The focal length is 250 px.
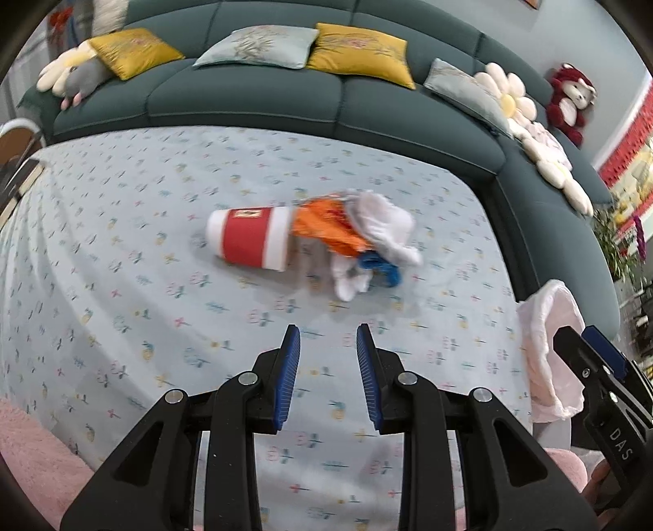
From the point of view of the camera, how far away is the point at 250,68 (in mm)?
663

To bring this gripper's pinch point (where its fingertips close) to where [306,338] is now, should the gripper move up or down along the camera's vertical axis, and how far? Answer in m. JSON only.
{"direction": "down", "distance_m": 0.037}

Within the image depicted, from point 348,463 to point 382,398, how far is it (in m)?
0.18

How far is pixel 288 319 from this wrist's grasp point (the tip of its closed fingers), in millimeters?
126

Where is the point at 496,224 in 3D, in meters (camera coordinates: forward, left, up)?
(0.884, -0.717, 0.174)

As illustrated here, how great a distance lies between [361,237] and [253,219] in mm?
112

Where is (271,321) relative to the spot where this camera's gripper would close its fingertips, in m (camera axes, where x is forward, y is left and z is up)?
(0.113, 0.056, -0.021)

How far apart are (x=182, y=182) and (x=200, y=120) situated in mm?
565

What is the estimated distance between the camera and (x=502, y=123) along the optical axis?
745 millimetres

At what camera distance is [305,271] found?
281 millimetres

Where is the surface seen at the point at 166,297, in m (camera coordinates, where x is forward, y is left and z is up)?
(0.229, 0.172, -0.034)

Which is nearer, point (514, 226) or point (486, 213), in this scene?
point (514, 226)

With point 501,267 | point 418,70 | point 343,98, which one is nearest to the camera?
point 501,267

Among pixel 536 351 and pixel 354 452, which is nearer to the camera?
pixel 354 452

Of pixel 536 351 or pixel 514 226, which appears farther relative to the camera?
pixel 514 226

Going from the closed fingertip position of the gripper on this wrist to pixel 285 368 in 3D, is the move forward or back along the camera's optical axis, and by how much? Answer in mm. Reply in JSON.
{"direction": "back", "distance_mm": 41}

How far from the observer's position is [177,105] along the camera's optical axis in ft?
2.04

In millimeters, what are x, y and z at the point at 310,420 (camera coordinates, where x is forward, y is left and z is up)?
(200, 16, -142)

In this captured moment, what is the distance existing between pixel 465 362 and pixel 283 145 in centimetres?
42.7

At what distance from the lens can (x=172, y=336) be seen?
8.27 inches

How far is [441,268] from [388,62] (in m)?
0.90

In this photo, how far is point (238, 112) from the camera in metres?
0.67

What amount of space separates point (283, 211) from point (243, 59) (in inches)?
32.97

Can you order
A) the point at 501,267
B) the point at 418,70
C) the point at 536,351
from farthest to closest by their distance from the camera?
the point at 418,70 → the point at 501,267 → the point at 536,351

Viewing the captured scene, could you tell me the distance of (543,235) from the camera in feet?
1.96

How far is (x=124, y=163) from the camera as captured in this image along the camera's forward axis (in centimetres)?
30.9

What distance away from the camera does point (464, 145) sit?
765 mm
